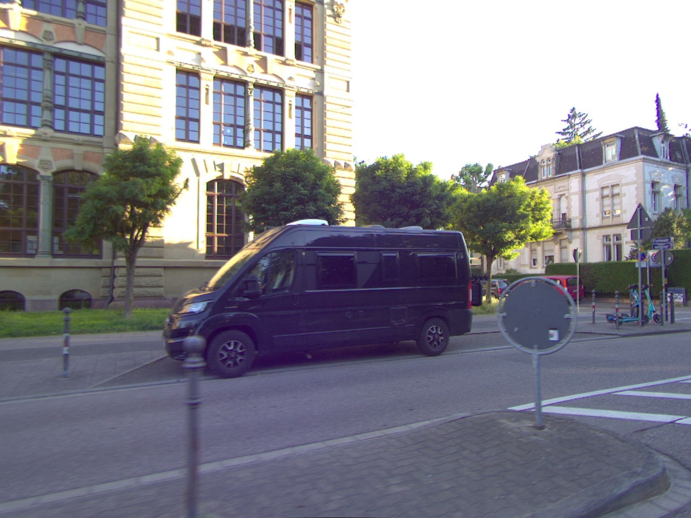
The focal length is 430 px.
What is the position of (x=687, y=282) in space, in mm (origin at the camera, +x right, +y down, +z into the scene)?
(19896, 1353, 24902)

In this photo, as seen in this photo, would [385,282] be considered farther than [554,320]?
Yes

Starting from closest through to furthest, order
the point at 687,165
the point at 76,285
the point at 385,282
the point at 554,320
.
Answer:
the point at 554,320 < the point at 385,282 < the point at 76,285 < the point at 687,165

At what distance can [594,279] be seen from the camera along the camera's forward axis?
2922cm

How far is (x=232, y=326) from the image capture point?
6867mm

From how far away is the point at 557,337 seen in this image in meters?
3.74

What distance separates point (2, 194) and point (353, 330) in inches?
766

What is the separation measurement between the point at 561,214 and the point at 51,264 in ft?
146

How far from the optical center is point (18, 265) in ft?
53.1

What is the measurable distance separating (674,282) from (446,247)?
24276mm

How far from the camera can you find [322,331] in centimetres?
745

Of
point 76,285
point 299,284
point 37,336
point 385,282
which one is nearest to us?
point 299,284

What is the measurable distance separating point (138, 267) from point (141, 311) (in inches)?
198

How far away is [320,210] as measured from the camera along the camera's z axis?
14209 millimetres

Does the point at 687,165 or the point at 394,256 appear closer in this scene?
the point at 394,256

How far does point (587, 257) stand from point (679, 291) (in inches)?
455

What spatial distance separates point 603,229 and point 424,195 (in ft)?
87.9

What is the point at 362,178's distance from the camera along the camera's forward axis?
16610mm

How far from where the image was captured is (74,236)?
41.0ft

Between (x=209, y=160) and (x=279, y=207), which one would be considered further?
(x=209, y=160)

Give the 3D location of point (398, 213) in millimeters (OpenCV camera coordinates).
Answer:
(2022, -1661, 16203)

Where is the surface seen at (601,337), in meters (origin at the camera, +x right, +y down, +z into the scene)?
(6.26, 1.84, 10.44)

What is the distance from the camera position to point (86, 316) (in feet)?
40.9
